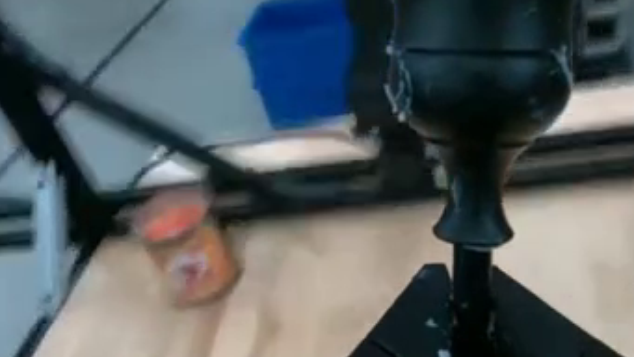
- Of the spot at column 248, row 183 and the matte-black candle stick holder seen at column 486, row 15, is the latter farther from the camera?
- No
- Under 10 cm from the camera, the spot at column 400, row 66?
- Yes
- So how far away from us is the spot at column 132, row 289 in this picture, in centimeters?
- I'd say 64.6 cm.
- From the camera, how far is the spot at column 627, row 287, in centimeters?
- Roughly 47.2 cm from the viewpoint.
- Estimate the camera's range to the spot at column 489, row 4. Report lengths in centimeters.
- Roughly 7.6 cm.
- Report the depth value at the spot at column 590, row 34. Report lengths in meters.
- 2.166 m, roughly.
